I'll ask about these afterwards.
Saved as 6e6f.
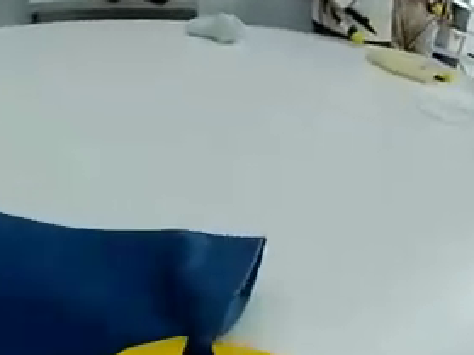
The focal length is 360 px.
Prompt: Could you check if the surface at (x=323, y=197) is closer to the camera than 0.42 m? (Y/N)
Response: Y

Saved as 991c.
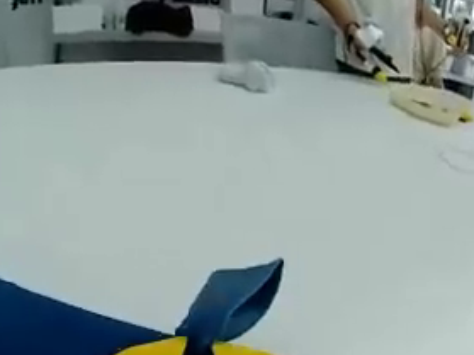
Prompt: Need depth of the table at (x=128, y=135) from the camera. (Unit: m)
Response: 0.462

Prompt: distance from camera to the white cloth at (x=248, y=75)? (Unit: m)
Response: 0.740

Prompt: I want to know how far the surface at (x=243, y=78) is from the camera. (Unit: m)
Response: 0.749

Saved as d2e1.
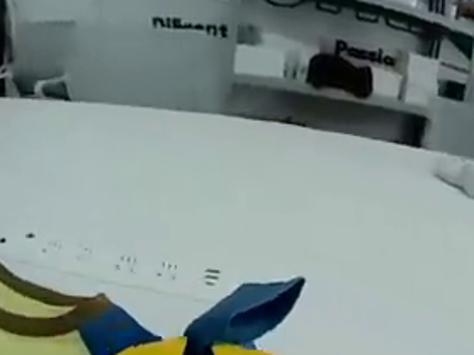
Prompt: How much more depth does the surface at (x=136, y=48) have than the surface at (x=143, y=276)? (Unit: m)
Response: 1.887

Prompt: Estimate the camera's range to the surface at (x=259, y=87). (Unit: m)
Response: 2.217

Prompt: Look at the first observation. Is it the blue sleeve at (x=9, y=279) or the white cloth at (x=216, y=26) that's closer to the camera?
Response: blue sleeve

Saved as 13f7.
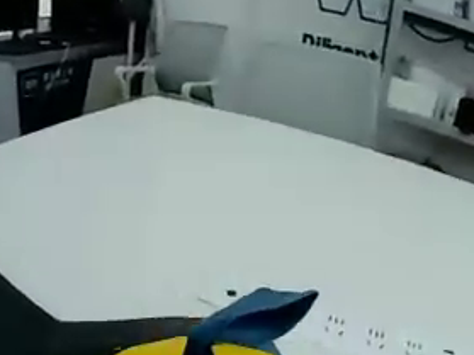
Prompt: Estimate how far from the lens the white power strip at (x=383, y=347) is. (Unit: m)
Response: 0.281

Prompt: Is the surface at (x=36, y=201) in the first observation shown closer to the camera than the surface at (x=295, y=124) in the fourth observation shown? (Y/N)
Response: Y

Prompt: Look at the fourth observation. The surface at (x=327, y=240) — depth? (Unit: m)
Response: 0.430

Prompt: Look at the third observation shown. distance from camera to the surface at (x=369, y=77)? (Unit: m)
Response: 1.801

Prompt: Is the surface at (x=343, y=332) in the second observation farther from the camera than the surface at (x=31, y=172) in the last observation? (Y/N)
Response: N

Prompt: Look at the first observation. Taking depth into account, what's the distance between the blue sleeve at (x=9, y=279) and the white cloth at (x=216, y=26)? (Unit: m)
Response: 0.675

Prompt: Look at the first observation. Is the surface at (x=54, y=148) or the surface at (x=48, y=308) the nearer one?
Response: surface at (x=48, y=308)

